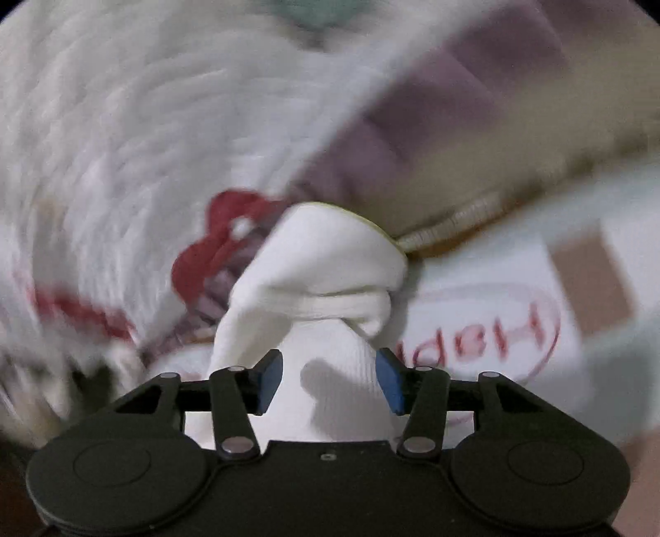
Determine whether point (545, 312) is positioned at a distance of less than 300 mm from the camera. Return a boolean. True
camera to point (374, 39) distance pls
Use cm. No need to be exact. 10 cm.
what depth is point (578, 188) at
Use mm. 152 mm.
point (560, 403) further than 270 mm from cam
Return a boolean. False
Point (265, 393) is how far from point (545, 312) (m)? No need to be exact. 0.16 m.
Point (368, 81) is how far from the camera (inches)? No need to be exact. 5 in.
